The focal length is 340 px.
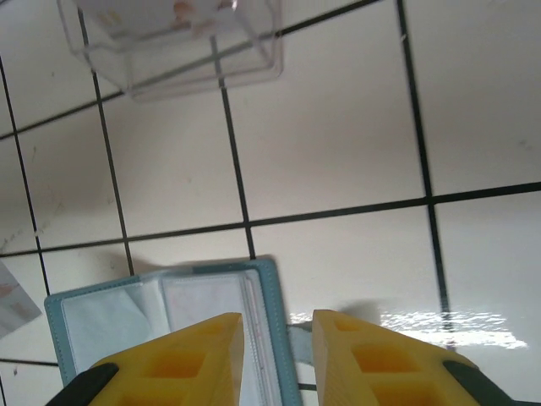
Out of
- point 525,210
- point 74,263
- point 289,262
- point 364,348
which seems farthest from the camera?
point 74,263

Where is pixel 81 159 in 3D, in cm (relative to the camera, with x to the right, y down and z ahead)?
(-14.1, -3.5, 24.8)

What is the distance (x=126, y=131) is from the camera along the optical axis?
22.8 cm

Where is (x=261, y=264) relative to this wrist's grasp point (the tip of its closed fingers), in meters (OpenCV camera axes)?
(-0.007, -0.001, 0.103)

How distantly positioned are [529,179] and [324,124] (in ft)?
0.313

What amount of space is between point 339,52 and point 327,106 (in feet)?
0.089

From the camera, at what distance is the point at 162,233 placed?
22.6 centimetres

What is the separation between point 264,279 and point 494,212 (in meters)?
0.121

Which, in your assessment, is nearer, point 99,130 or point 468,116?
point 468,116

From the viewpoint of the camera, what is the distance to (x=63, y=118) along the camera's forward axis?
25.0 centimetres

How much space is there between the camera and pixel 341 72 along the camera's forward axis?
0.169 m

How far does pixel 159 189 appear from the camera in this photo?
0.222 metres

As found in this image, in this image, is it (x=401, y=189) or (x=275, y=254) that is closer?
(x=401, y=189)

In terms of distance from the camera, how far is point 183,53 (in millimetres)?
202

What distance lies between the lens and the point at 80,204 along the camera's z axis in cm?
25.4

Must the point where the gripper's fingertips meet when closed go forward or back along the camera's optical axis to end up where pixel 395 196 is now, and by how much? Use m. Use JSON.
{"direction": "forward", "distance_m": 0.073}

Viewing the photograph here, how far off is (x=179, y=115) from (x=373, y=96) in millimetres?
117

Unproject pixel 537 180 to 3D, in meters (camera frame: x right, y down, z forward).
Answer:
(0.115, -0.011, 0.143)

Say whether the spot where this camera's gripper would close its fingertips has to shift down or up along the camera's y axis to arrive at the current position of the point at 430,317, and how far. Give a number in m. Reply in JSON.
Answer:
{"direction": "down", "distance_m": 0.021}

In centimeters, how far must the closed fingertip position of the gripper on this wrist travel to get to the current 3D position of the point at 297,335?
10.8

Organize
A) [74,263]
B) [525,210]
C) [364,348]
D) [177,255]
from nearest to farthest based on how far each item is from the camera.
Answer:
[364,348] < [525,210] < [177,255] < [74,263]

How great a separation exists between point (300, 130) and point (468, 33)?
3.42 inches

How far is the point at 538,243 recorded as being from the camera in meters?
0.145

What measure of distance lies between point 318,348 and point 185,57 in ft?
0.609

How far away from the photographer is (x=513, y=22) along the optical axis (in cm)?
14.0

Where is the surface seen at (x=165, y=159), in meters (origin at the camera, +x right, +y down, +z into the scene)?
(-0.068, -0.031, 0.218)
